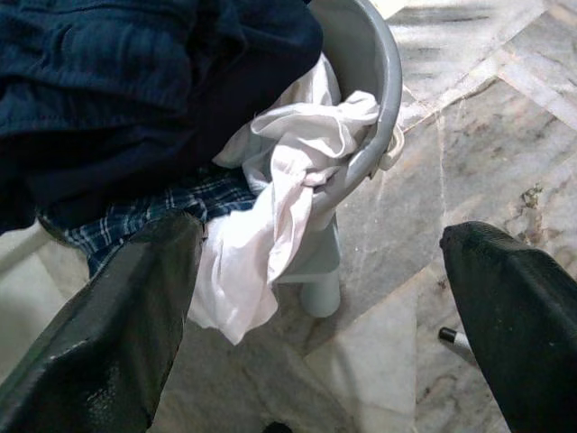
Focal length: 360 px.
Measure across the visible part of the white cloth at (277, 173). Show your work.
True size ≈ 26.2 cm
Edge pixels: (199, 323), (332, 71)
Apparent size = √((332 - 199)² + (323 - 71)²) = 285 px
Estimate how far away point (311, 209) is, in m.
0.248
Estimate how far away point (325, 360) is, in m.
0.747
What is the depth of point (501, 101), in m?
0.985
